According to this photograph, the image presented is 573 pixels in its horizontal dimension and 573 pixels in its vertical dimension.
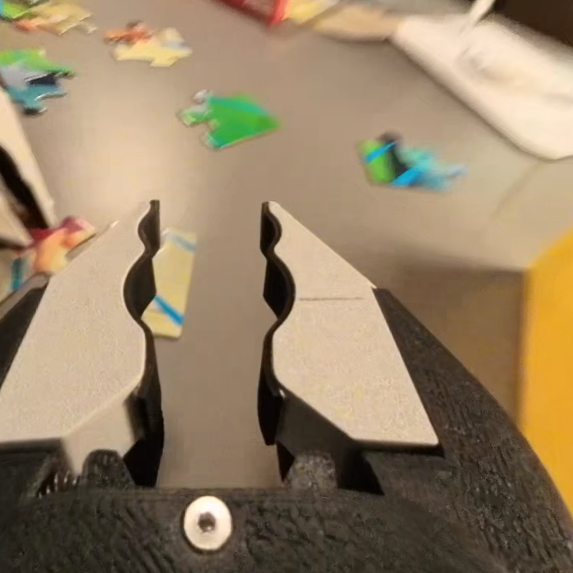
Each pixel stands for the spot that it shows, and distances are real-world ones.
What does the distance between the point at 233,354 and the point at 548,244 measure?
0.229 meters

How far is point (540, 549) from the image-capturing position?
0.204 ft

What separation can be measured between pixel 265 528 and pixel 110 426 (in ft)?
0.098

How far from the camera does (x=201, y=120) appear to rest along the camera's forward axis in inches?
10.25

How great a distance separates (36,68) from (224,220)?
0.176 meters

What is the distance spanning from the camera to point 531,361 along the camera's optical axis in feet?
0.737

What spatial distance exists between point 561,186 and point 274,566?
373 millimetres

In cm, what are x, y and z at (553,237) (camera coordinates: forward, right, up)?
(30.3, 16.9, 3.6)

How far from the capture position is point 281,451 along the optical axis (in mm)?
167

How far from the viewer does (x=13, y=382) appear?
0.067m

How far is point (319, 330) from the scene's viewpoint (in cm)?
8.7

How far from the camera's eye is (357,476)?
0.071 m

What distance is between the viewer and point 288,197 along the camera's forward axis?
0.807 feet

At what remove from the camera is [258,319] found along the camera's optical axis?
0.195 metres

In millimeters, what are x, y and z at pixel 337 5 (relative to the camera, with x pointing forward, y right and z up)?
(434, 54, 313)

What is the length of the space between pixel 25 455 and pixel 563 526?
0.075 m

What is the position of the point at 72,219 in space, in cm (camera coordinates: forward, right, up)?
(18.7, -11.0, 3.4)
